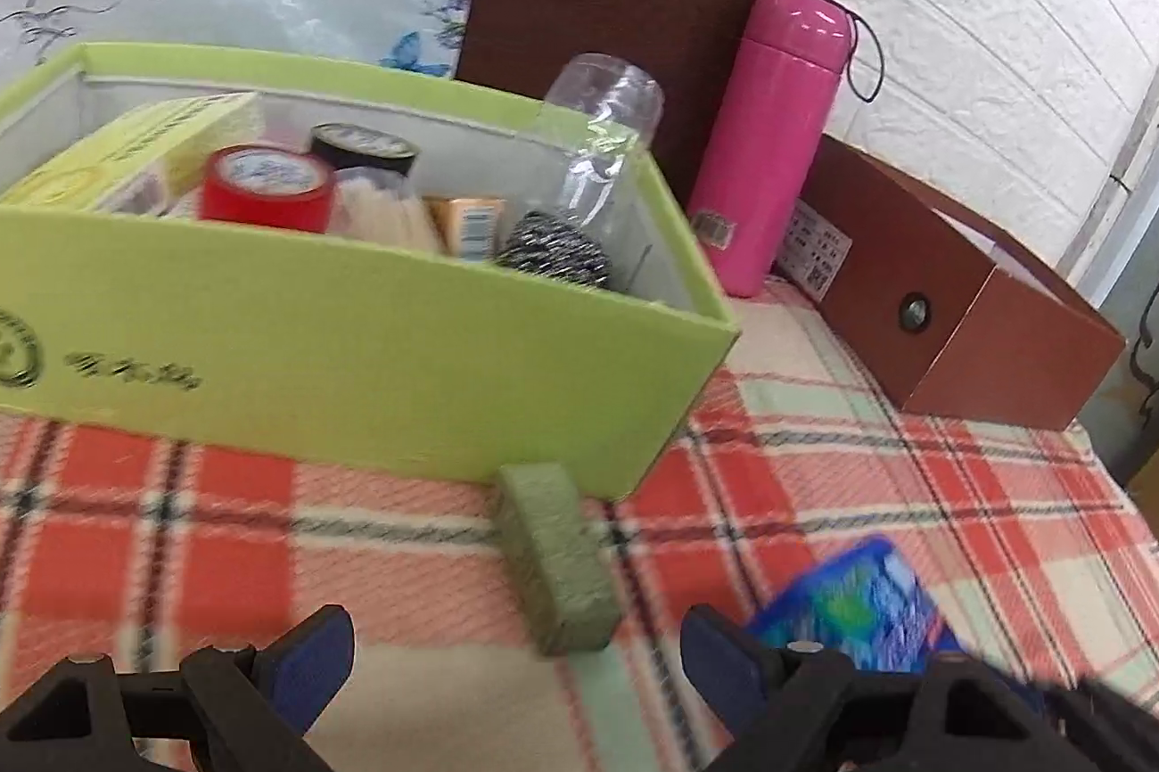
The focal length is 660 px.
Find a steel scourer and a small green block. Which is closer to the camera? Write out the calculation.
Steel scourer: pixel (557, 256), depth ≈ 24.6 cm
Small green block: pixel (557, 568), depth ≈ 19.0 cm
Comparison: 19.0 < 24.6
Closer to the camera: small green block
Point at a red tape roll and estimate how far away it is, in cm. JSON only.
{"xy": [267, 184], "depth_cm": 18.6}
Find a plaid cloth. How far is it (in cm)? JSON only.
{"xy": [80, 528], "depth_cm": 17.1}
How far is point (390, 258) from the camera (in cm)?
15.9
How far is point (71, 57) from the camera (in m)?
0.214
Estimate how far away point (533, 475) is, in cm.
21.4
